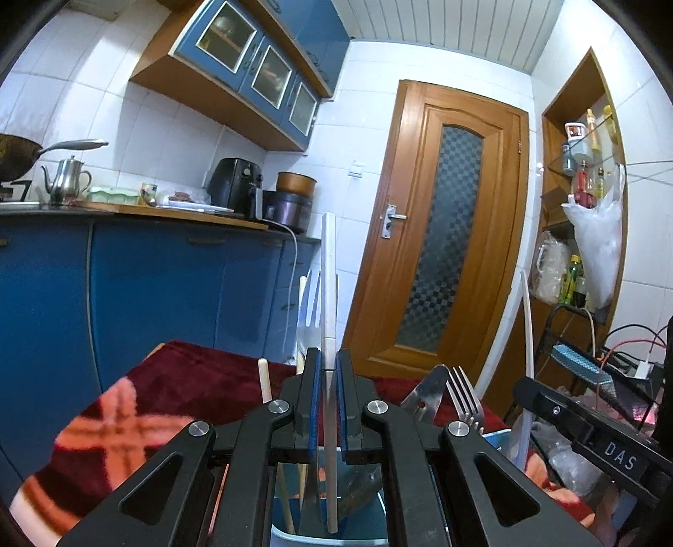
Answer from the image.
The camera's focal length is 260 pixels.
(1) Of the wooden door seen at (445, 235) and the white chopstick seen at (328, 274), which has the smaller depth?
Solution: The white chopstick
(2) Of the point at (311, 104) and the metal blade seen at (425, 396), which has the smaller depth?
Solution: The metal blade seen at (425, 396)
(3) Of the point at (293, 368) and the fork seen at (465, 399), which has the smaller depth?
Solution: The fork seen at (465, 399)
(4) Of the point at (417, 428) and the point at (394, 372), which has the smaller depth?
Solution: The point at (417, 428)
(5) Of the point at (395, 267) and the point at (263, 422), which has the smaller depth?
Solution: The point at (263, 422)
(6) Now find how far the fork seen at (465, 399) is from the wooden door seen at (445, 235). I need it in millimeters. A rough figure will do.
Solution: 1267 mm
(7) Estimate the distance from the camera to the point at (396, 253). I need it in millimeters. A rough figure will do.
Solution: 1313 mm
